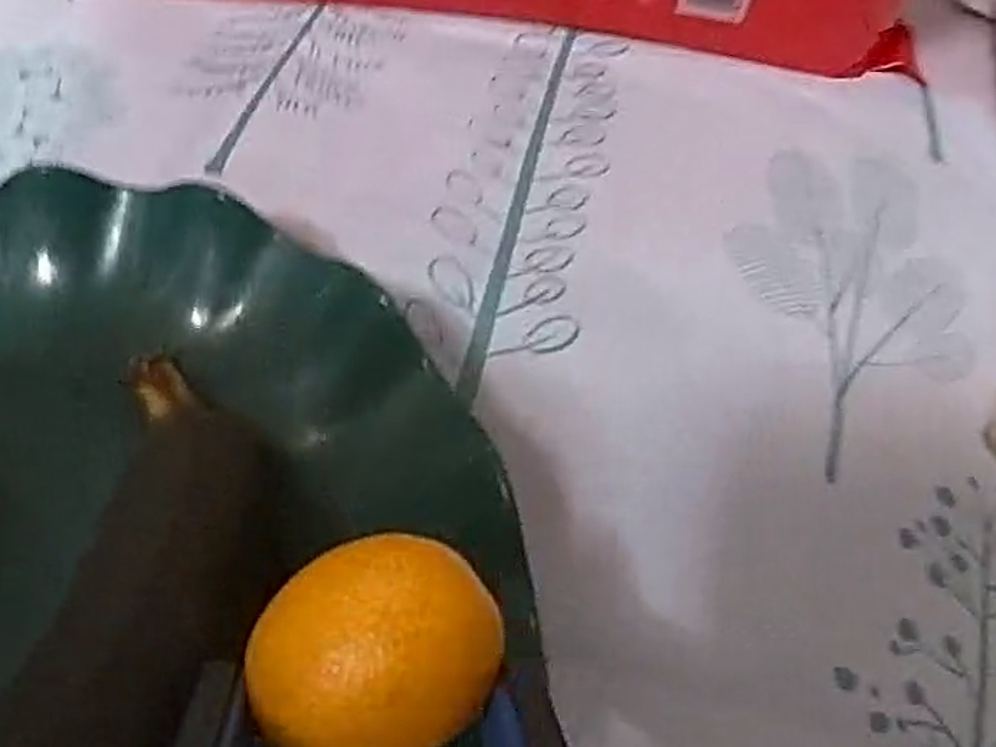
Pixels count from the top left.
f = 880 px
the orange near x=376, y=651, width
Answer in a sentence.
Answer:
The width of the orange near x=376, y=651 is 3.5 centimeters.
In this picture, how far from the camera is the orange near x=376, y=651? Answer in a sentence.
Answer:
In camera coordinates, the orange near x=376, y=651 has a depth of 10.8 centimeters.
